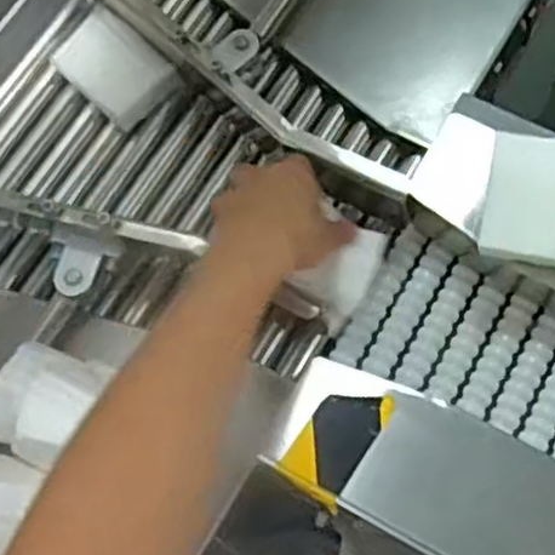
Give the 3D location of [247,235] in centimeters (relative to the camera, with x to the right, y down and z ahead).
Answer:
(-1.7, -2.5, 51.2)

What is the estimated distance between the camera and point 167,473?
0.422m

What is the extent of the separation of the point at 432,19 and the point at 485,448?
1.310 ft

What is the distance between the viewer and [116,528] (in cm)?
38.4

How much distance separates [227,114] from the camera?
0.731 metres

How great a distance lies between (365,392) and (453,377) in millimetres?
101

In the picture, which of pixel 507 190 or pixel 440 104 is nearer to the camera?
pixel 507 190

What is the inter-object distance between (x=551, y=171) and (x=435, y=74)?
172mm

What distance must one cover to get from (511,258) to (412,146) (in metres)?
0.154

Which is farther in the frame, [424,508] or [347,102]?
[347,102]

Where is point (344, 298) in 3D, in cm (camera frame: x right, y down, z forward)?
(5.1, 1.6, 63.3)

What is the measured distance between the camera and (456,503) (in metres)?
0.554

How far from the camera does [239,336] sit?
1.577 feet

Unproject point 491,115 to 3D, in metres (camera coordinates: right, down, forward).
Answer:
(0.170, -0.128, 0.656)

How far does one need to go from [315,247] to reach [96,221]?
7.36 inches

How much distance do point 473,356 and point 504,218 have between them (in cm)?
11.6

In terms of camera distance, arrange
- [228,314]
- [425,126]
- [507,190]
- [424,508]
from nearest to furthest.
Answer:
1. [228,314]
2. [424,508]
3. [507,190]
4. [425,126]

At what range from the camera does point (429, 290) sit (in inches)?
26.62

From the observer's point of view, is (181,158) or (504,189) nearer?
(504,189)

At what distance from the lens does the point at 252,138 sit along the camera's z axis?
2.367 ft

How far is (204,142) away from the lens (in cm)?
73.8

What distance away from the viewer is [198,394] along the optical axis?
45.2cm

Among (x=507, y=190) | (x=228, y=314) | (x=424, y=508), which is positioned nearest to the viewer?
(x=228, y=314)
